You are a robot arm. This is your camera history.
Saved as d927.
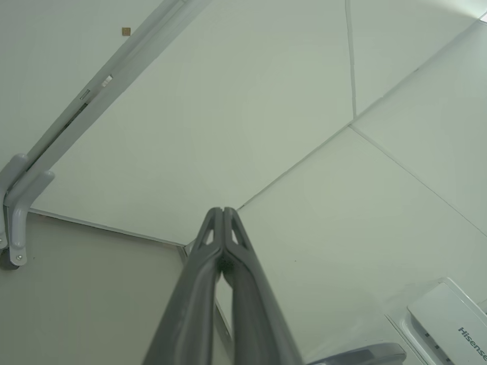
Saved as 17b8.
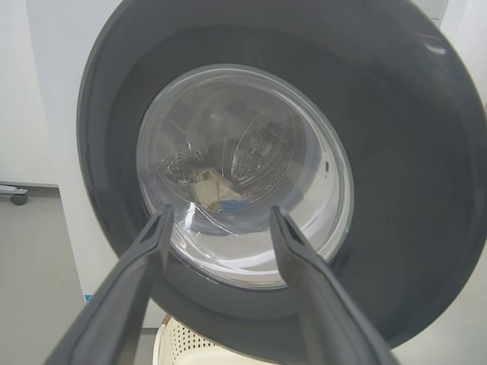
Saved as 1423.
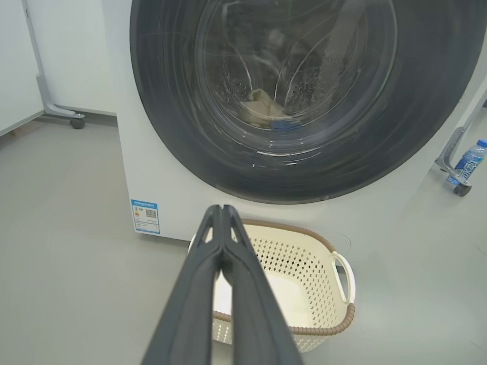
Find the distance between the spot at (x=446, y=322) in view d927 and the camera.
About 40.6 cm.

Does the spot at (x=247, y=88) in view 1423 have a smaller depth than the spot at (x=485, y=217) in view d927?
Yes.

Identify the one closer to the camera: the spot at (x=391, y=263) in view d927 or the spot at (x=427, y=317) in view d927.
The spot at (x=427, y=317) in view d927.

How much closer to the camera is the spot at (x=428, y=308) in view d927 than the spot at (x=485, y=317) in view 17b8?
36.2 cm.

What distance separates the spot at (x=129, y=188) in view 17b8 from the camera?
About 39.8 cm.

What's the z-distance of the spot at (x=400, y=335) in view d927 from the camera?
About 42.3 cm.

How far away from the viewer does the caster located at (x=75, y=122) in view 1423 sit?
About 108.7 cm.

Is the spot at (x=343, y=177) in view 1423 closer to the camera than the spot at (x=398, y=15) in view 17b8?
No.

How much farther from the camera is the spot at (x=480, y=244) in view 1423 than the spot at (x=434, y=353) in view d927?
43.5 cm.

